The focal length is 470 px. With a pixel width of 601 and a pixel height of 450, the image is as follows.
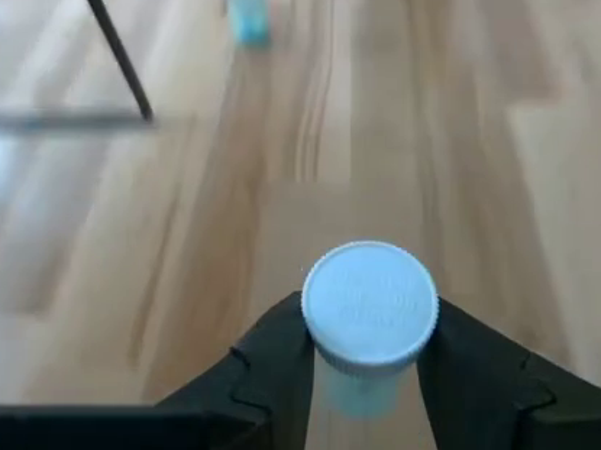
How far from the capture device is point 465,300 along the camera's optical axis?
0.642ft

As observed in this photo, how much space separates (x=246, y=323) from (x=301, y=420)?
124 millimetres

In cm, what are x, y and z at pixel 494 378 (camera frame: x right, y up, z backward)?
(2.8, -2.2, -6.5)

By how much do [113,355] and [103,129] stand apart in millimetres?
144

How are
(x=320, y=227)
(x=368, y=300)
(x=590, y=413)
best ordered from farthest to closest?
(x=320, y=227), (x=368, y=300), (x=590, y=413)

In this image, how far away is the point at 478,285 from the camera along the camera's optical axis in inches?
7.83

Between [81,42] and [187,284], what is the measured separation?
8.80 inches

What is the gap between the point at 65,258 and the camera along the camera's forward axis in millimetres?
233

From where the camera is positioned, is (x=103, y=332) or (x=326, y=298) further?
(x=103, y=332)

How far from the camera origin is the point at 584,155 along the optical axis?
23.3 cm

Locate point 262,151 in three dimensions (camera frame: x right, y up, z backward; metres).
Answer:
(-0.020, 0.040, -0.260)

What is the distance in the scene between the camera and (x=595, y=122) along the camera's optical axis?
245mm

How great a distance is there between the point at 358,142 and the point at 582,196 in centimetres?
11.6

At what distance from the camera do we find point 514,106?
0.848 feet

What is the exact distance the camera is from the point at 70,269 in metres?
0.229

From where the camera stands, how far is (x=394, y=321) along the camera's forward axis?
0.284ft

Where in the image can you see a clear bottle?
[368, 317]

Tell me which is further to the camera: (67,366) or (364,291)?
(67,366)
